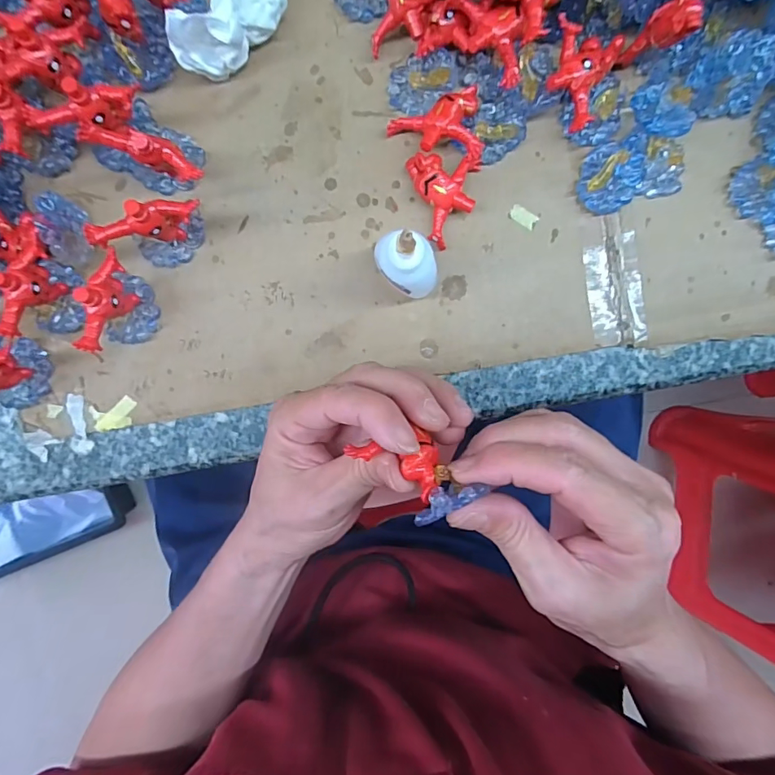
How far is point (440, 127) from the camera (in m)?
0.240
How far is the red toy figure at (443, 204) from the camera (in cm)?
25.1
